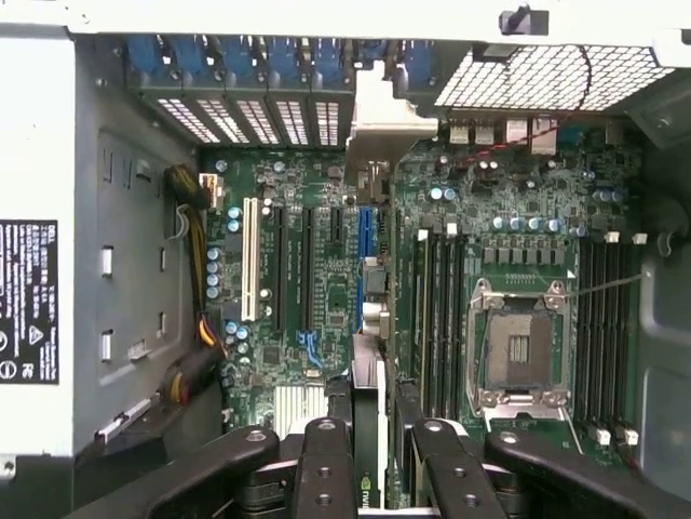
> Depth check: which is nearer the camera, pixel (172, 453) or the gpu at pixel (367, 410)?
The gpu at pixel (367, 410) is nearer.
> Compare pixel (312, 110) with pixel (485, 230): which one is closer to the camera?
That's pixel (312, 110).
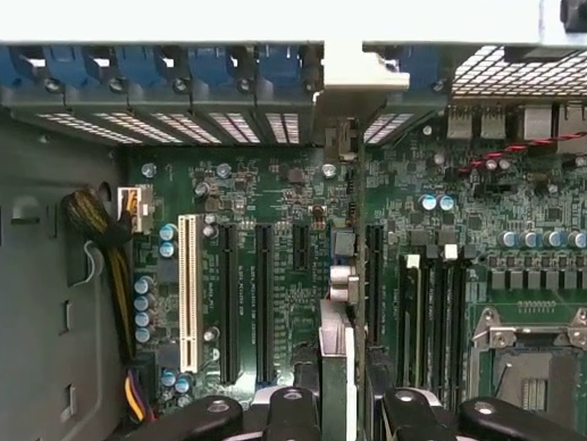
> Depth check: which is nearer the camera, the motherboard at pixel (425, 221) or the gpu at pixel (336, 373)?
The gpu is nearer.
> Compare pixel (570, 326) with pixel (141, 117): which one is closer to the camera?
That's pixel (141, 117).
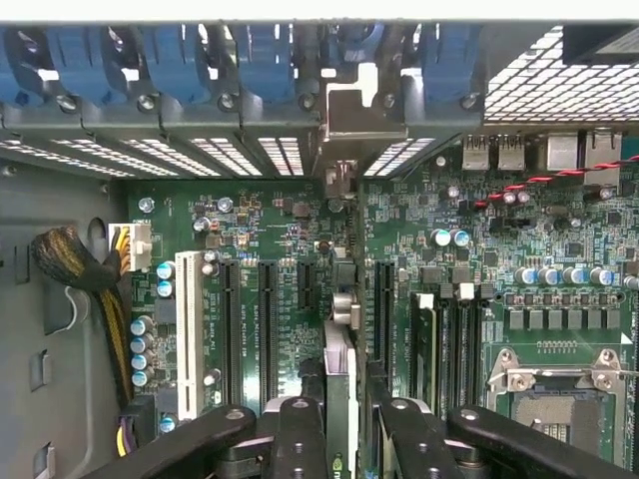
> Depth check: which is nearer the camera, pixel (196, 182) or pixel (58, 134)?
Pixel (58, 134) is nearer.
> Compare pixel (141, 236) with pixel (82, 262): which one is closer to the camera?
That's pixel (82, 262).
